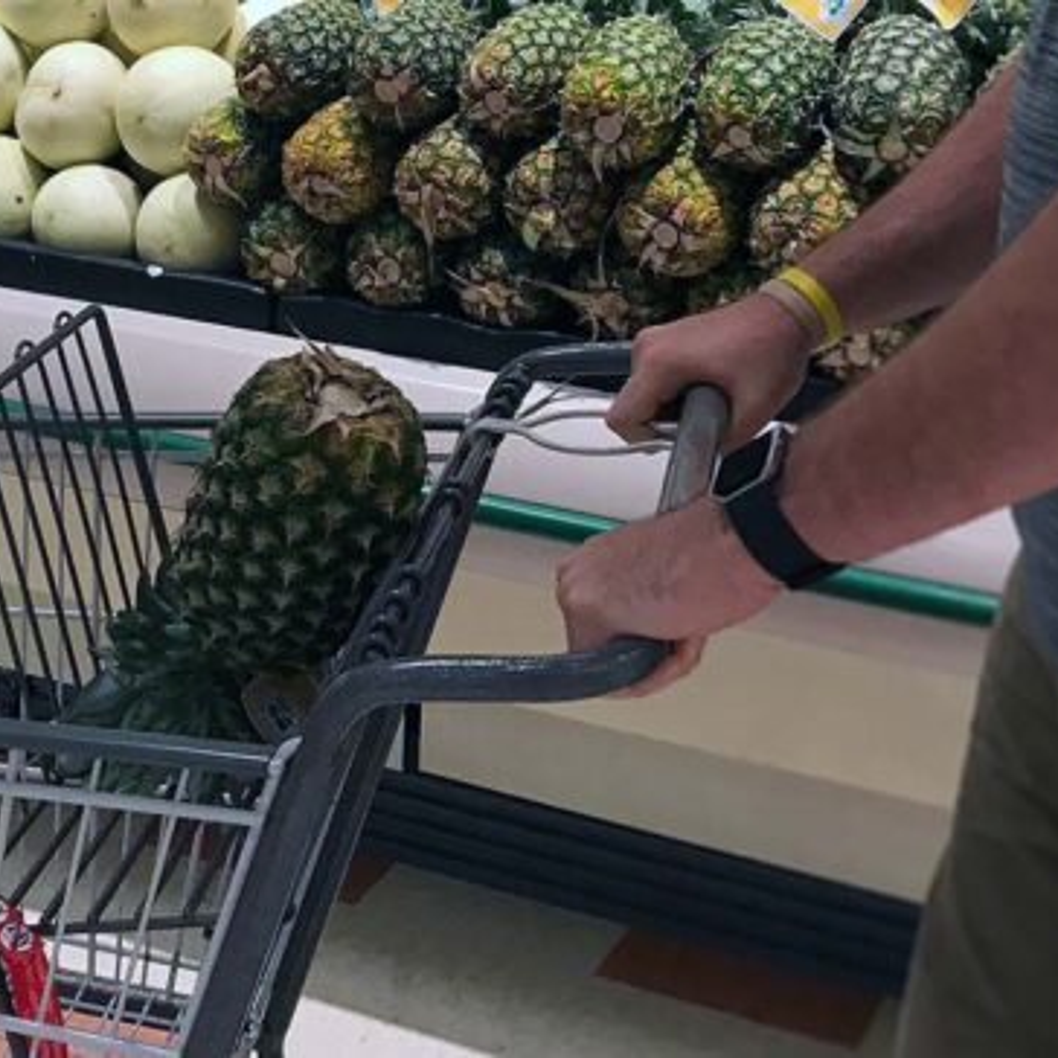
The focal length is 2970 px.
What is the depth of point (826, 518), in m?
1.274
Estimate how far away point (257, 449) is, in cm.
156.6
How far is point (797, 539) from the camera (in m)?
1.287
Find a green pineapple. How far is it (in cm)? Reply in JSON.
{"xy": [263, 553], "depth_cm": 156.1}
